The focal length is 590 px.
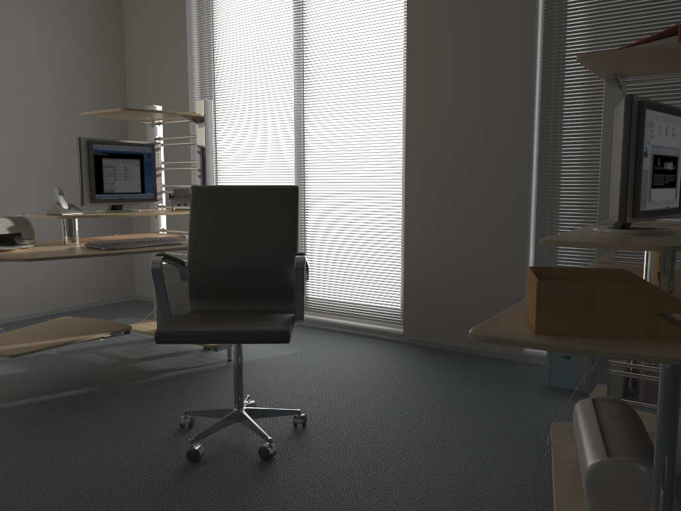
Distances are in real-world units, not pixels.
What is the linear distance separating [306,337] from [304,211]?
1.02 meters

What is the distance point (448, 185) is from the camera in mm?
3664

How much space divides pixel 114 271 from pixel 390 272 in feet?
8.77

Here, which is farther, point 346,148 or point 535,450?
point 346,148

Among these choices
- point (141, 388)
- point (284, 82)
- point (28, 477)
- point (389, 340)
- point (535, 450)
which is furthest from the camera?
point (284, 82)

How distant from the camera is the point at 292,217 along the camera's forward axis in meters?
2.62

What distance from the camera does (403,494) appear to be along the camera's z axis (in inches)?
79.3

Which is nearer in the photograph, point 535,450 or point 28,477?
point 28,477

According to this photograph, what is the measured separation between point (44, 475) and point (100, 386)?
3.19 feet

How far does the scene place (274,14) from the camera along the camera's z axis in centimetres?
438

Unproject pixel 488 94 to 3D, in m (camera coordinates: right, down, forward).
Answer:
(0.87, -0.95, 3.47)

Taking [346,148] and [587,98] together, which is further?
[346,148]

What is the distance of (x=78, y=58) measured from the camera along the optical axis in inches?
192

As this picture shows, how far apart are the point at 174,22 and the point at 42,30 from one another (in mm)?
1004

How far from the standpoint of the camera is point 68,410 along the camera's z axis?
109 inches

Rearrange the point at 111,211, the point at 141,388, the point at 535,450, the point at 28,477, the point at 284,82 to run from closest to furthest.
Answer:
the point at 28,477 < the point at 535,450 < the point at 141,388 < the point at 111,211 < the point at 284,82

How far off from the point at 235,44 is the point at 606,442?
4228 mm

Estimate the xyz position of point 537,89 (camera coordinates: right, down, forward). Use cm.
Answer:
(113, -96, 340)

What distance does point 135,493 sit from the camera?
2.02 meters

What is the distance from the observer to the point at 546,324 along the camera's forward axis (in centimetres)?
126

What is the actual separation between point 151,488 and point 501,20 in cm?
299

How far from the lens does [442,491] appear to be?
2033 millimetres

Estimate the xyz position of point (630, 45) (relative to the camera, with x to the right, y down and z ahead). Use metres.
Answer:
(0.99, -0.71, 2.01)
